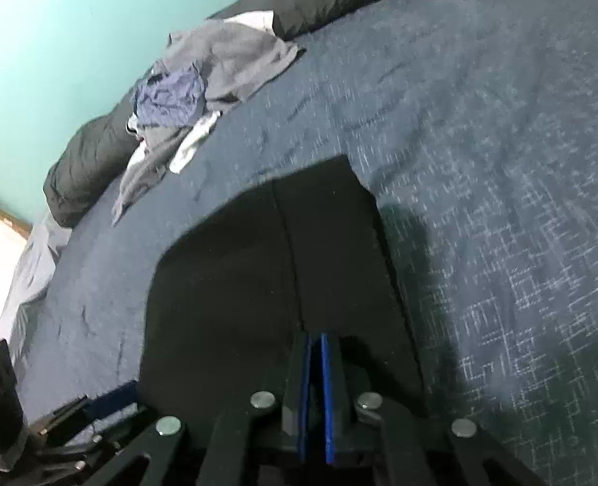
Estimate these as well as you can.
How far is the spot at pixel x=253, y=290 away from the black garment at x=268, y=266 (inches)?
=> Approx. 0.6 inches
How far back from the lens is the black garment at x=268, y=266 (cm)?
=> Approx. 16.0 centimeters
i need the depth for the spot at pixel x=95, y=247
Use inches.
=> Approx. 26.9 inches
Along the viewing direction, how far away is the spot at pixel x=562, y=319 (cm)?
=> Approx. 11.1 centimeters
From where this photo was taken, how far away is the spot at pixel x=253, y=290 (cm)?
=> Approx. 16.0 centimeters
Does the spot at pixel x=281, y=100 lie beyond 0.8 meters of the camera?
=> No
